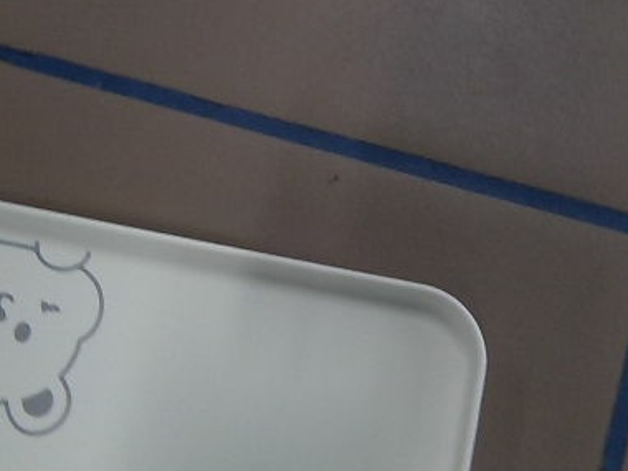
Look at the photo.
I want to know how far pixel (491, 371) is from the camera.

Somewhere near 35.2 centimeters.

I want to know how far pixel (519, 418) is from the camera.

Somewhere near 34.7 centimeters.

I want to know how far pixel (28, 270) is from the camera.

Somewhere near 37.5 centimeters.

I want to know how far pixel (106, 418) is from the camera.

Somewhere near 35.8 centimeters.

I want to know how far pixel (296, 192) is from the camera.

Somewhere near 37.6 centimeters.

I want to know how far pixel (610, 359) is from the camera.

Somewhere near 35.1 centimeters.

